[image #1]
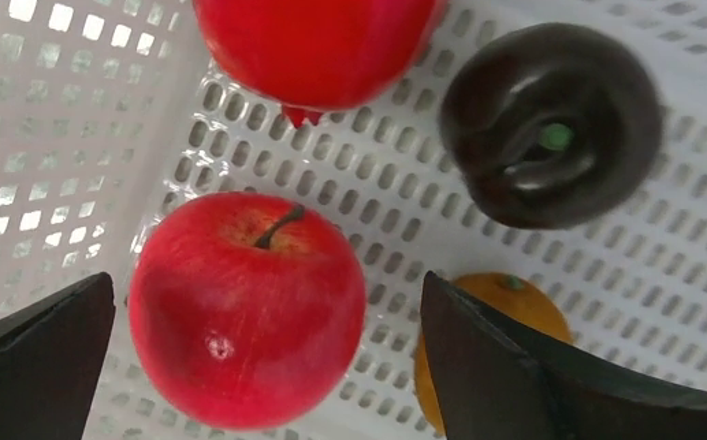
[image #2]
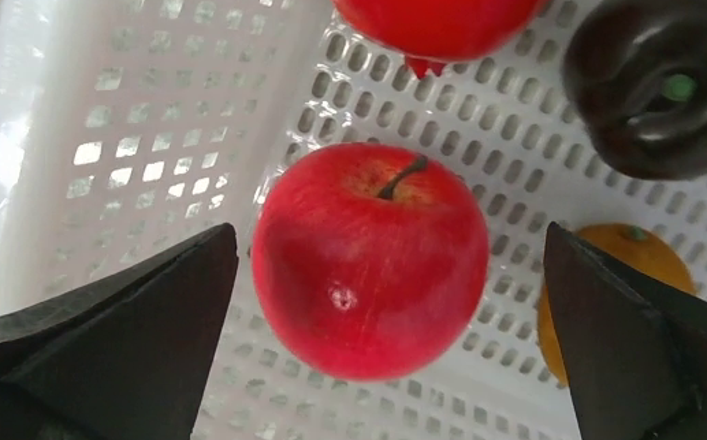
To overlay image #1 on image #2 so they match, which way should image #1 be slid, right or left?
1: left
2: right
2
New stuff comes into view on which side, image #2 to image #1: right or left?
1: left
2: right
2
